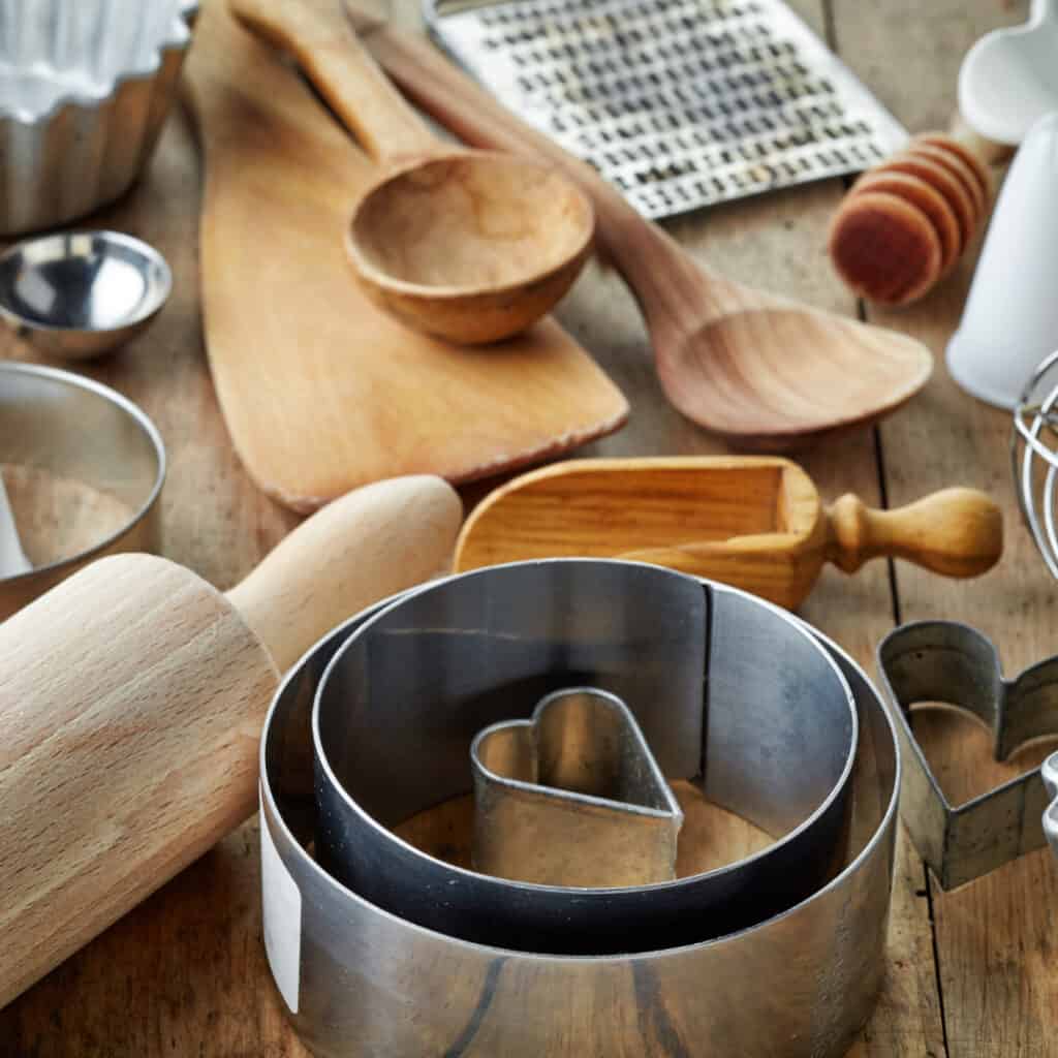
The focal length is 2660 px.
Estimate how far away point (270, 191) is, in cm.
72.5
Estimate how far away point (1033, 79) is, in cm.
72.5
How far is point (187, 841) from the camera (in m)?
0.501
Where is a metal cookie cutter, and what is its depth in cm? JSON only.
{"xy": [622, 648], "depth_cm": 53.8}
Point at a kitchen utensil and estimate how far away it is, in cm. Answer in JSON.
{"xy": [721, 524], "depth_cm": 59.4}
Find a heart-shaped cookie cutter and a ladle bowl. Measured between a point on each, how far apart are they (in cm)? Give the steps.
Heart-shaped cookie cutter: at (571, 797), depth: about 49.1 cm
Ladle bowl: at (471, 244), depth: about 68.0 cm
Gap in the image plane: about 12.4 cm
Depth gap = 68.0 - 49.1 = 18.9 cm
Total distance = sqrt(gap in the image plane^2 + depth gap^2) = sqrt(12.4^2 + 18.9^2) = 22.6 cm
